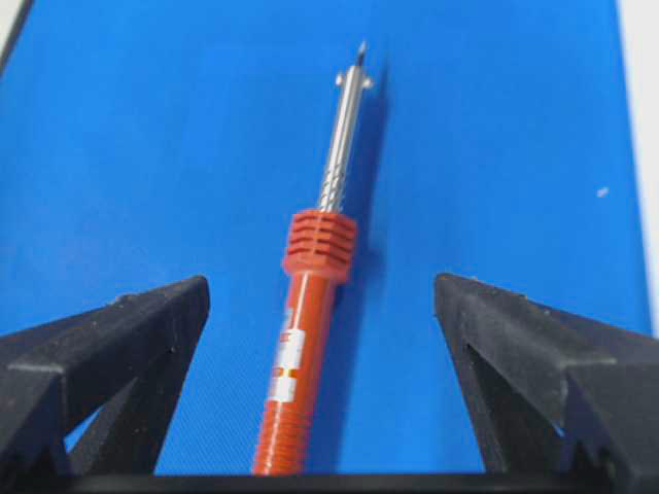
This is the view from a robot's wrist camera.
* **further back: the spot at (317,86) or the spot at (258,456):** The spot at (317,86)
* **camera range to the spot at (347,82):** 10.8 in
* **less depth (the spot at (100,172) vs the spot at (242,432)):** The spot at (242,432)
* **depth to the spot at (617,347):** 3.6 in
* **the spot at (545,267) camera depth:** 9.6 in
